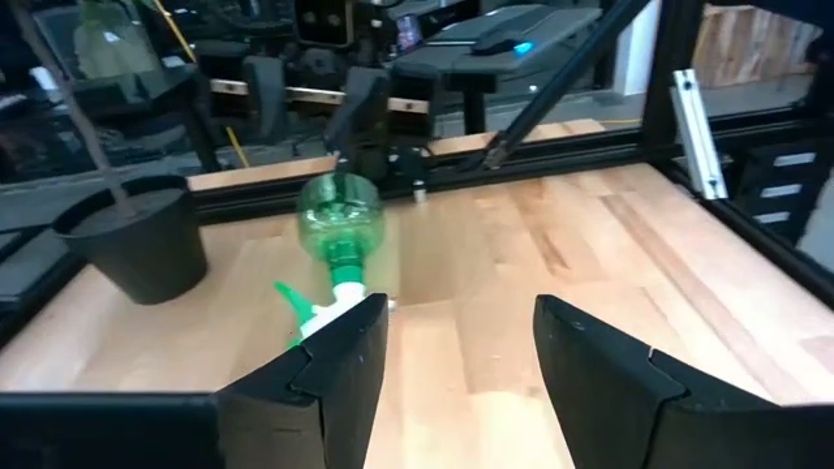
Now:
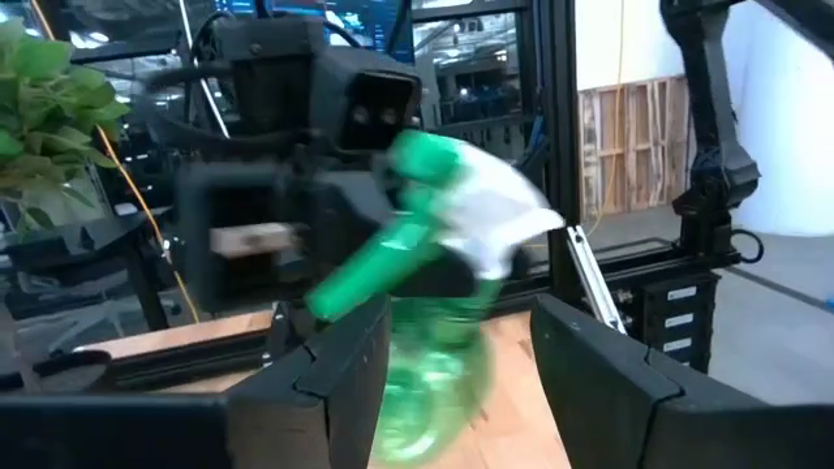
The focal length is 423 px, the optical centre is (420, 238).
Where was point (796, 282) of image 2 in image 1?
out of view
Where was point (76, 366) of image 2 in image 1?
[158, 189]
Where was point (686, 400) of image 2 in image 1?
on the gripper
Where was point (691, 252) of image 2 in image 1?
[817, 112]
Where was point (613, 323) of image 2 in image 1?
[712, 182]
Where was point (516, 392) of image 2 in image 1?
[597, 244]
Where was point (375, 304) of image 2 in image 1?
on the gripper
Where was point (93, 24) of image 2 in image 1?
out of view
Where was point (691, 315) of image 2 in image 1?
[797, 187]
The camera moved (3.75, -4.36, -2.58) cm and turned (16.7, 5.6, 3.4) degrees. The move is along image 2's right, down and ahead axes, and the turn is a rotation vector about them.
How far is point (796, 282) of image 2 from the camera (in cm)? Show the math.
In image 1: out of view, so can't triangulate
Depth: about 212.3 cm
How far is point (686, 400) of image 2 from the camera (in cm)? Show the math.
In image 1: it moves with the camera, so can't triangulate
Depth: about 5.7 cm
